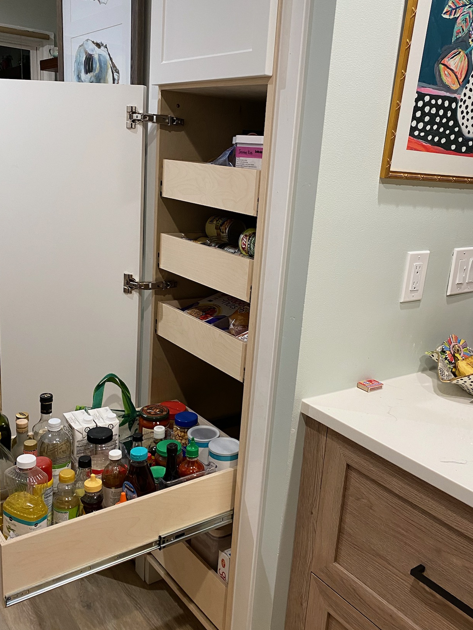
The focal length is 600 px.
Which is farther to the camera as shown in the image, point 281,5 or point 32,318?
point 32,318

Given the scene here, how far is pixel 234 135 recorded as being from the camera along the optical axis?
72.6 inches

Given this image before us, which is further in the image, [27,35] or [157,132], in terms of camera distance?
[27,35]

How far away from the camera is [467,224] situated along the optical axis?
1492 mm

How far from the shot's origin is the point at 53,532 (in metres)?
1.14

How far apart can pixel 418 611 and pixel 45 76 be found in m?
4.45

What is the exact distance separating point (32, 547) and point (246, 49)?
107 cm

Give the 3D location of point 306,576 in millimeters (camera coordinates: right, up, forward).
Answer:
(163, -608, 1378)

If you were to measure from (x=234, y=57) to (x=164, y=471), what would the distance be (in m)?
0.93

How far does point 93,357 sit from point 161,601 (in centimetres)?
80

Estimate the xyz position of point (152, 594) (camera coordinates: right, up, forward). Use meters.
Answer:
(-0.27, -0.90, 1.91)

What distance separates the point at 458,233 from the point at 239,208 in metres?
0.56

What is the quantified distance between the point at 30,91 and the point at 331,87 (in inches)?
35.8

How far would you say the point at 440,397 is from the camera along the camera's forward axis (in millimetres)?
1393

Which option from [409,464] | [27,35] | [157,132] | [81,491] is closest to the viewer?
[409,464]

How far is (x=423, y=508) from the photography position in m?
1.07

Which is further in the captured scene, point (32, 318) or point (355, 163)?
point (32, 318)

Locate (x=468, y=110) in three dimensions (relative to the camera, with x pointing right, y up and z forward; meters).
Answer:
(0.53, 0.47, 1.38)

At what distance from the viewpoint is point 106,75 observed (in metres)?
1.91

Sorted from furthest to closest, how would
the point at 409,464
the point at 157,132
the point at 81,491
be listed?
1. the point at 157,132
2. the point at 81,491
3. the point at 409,464

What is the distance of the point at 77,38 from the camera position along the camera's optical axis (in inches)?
81.6

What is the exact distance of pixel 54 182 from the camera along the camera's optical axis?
173cm

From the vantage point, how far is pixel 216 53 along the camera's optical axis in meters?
1.35
